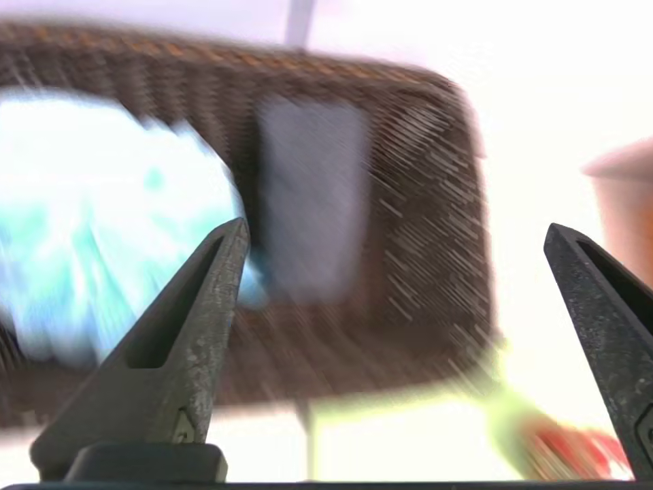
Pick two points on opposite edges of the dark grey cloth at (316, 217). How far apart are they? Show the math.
Physical size ≈ 13.6 cm
Endpoints: (313, 103), (319, 301)
Size in pixels = √((319 - 313)² + (301 - 103)²) = 198 px
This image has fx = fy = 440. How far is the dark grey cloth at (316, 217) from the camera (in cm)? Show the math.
Depth = focal length × physical size / size in pixels = 440 × 13.6 / 198 = 30.2 cm
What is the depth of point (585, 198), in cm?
44.2
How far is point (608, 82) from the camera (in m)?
0.34
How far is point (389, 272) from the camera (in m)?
0.33
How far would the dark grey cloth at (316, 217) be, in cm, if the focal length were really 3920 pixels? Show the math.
Depth = focal length × physical size / size in pixels = 3920 × 13.6 / 198 = 269.3 cm
